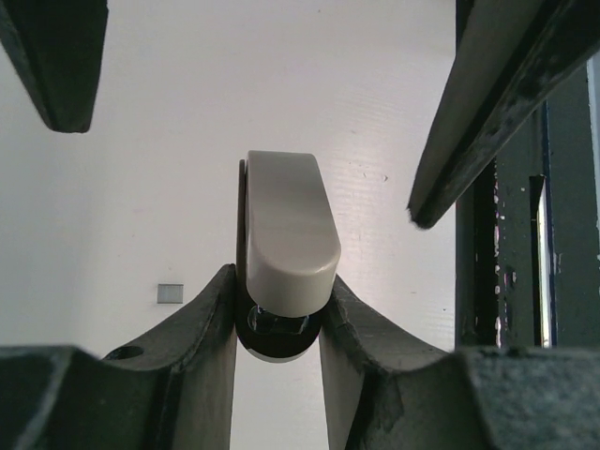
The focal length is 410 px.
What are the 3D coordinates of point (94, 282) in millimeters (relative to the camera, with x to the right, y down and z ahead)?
(-134, 37, 256)

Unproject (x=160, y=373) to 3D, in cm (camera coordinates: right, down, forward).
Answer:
(-1.7, 1.8, 4.7)

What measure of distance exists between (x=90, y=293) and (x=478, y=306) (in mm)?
305

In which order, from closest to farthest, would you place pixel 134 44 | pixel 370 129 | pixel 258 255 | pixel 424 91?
1. pixel 258 255
2. pixel 134 44
3. pixel 370 129
4. pixel 424 91

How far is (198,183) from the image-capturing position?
289 mm

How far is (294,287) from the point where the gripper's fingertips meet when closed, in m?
0.056

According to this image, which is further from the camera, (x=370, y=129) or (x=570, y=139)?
(x=570, y=139)

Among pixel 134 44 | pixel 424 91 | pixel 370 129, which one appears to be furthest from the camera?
pixel 424 91

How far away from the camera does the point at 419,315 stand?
1.072 feet

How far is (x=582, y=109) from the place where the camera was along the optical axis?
1.379 ft

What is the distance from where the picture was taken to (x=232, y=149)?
301 millimetres

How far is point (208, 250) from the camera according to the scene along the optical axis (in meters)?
0.283

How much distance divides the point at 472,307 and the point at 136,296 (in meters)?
0.270

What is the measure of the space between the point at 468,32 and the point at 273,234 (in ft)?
0.215

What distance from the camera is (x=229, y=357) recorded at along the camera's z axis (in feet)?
0.339

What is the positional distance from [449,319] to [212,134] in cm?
23.9

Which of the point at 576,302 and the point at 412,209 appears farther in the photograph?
the point at 576,302

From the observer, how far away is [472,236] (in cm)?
36.1

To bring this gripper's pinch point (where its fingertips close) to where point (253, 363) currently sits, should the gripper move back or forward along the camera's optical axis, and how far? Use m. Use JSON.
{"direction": "forward", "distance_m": 0.130}

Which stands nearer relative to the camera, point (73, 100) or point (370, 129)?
point (73, 100)

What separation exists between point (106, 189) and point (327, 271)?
0.223 meters

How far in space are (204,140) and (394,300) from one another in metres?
0.191

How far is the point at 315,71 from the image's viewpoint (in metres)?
0.335

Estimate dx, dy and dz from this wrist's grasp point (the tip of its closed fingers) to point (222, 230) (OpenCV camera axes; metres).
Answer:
(-0.048, -0.015, 0.139)

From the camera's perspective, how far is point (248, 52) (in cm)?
31.9

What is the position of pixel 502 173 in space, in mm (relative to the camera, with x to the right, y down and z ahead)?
(185, -47, 376)

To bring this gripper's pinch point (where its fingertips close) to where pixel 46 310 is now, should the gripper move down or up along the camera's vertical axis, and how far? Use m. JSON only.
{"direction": "down", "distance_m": 0.035}
